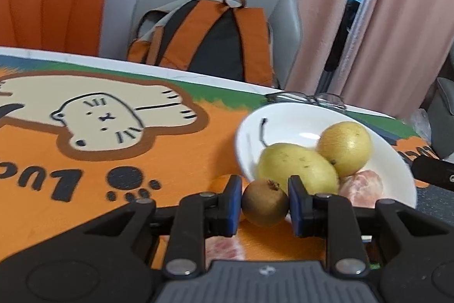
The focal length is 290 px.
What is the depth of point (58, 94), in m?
0.312
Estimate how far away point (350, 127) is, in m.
0.303
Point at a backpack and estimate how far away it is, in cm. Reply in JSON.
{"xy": [201, 35], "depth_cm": 65.4}
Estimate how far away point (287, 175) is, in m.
0.229
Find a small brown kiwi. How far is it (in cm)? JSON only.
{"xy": [263, 200], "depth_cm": 12.9}
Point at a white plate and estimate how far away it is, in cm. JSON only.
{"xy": [295, 123], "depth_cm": 35.8}
